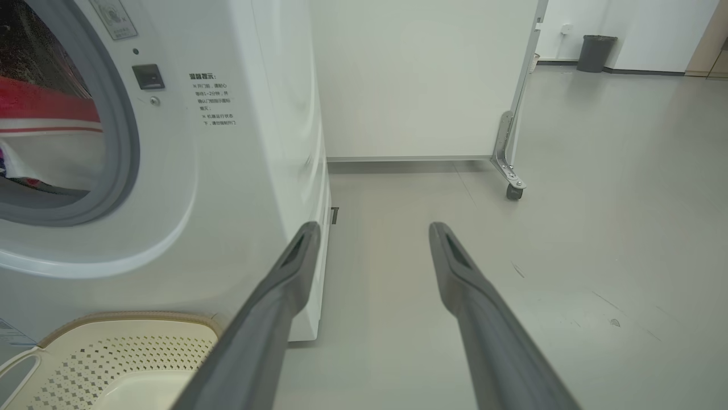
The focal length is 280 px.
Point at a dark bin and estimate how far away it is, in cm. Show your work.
Location: (594, 53)
Opposite edges: (592, 71), (600, 35)
Size in pixels = √((600 − 592)² + (71 − 35)²) = 37 px
Real size ≈ 26.9 cm
Distance from the camera = focal length × real size ÷ size in pixels = 280 × 26.9 ÷ 37 = 203.6 cm
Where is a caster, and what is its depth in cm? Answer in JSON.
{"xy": [511, 191], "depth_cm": 86.0}
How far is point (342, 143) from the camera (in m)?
0.891
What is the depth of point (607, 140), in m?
1.233
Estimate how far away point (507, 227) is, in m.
0.777
